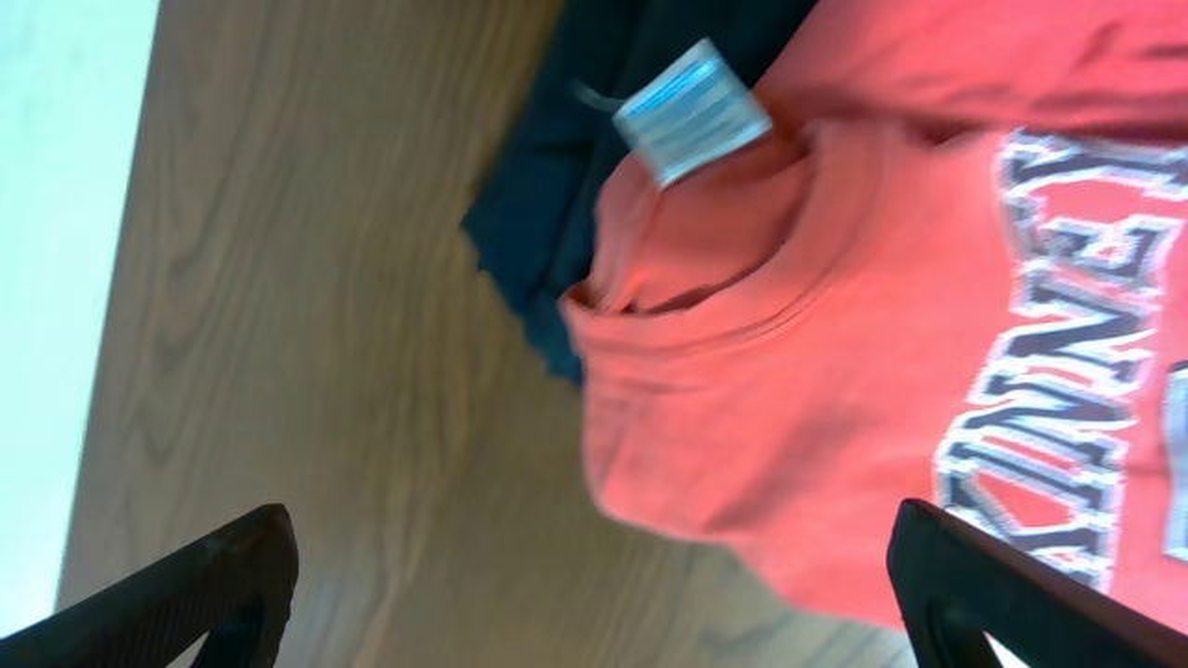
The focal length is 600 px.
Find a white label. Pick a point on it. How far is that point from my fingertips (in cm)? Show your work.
Where the fingertips would meet: at (587, 552), depth ~ 9.5 cm
White label: at (691, 119), depth ~ 17.4 cm
Ahead = object depth - fingertip depth = 17.4 - 9.5 = 7.9 cm
Right of the fingertips ~ 3.0 cm
Down from the fingertips ~ -9.6 cm
Straight-line distance = sqrt(ahead**2 + right**2 + down**2) = sqrt(7.9**2 + 3.0**2 + (-9.6)**2) = 12.8 cm
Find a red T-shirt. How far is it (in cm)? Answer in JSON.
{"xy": [877, 314], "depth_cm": 17.6}
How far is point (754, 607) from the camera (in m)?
0.330
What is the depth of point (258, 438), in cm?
45.9
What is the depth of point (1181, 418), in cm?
16.2
